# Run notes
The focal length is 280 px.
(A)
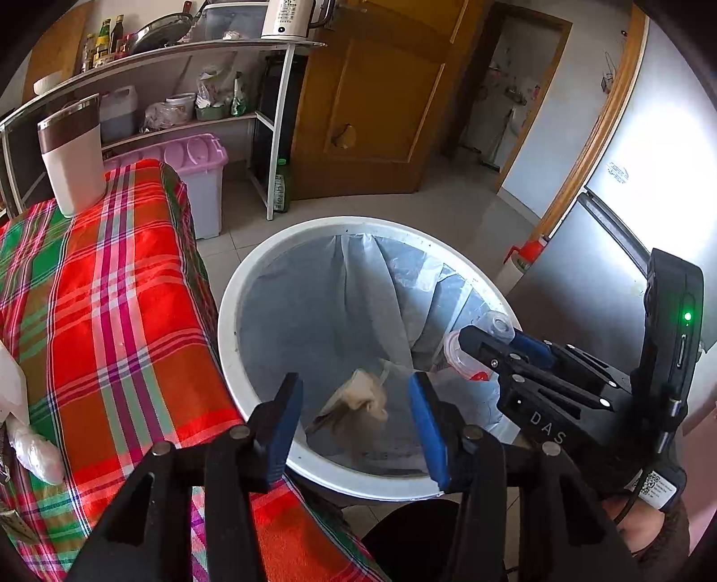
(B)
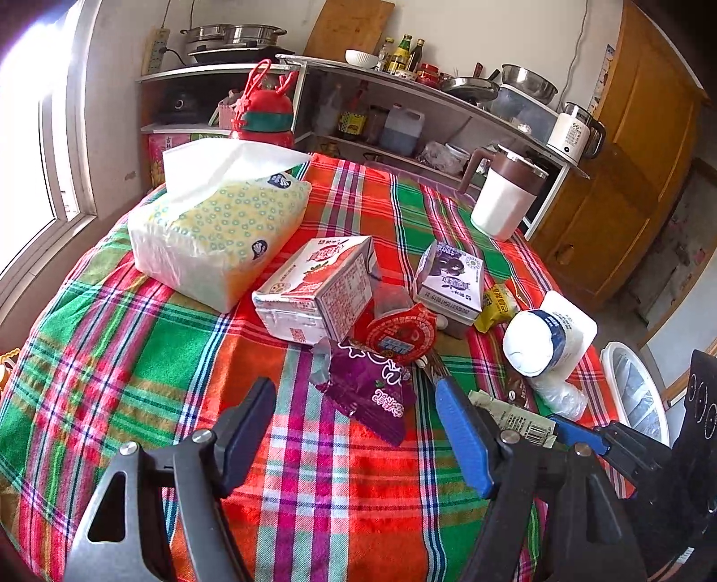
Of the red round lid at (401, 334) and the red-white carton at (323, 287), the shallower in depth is the red-white carton.
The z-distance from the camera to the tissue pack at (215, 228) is 15.5 centimeters.
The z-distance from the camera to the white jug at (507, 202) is 32.9 centimeters.
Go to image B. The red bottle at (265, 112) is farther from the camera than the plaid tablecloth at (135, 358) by 8.2 centimeters.
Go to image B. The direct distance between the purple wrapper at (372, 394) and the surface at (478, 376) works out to 11.2 centimeters.
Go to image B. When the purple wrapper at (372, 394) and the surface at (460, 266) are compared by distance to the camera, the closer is the purple wrapper at (372, 394).
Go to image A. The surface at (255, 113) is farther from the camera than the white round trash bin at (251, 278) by 68.6 centimeters.
